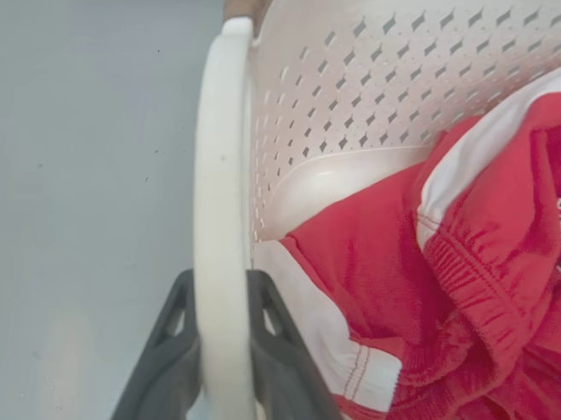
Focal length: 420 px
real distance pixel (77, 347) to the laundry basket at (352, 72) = 0.319 meters
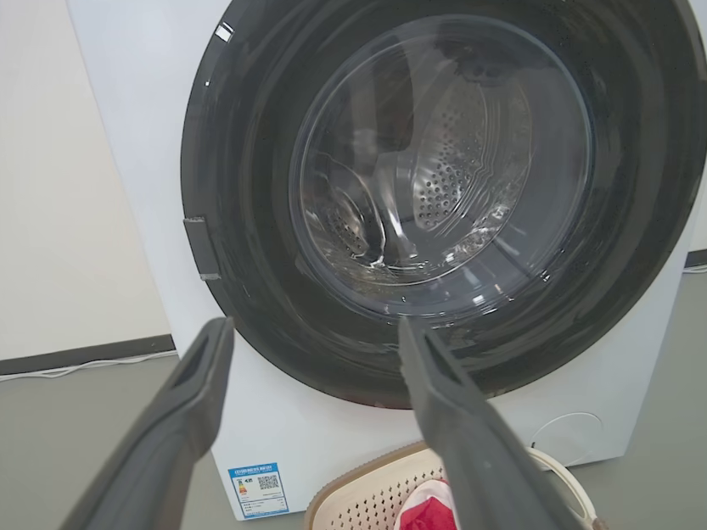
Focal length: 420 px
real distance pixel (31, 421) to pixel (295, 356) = 0.894 meters
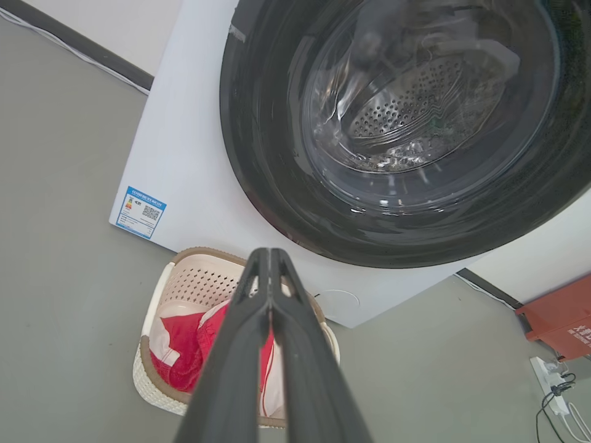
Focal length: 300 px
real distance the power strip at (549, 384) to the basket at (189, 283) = 1.734 meters
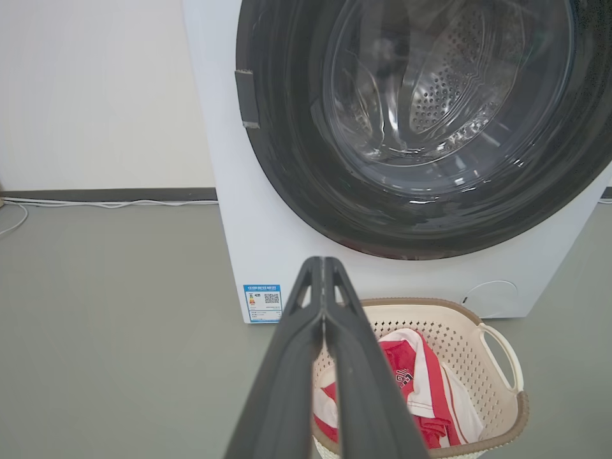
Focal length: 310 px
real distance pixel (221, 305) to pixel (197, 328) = 0.080 meters
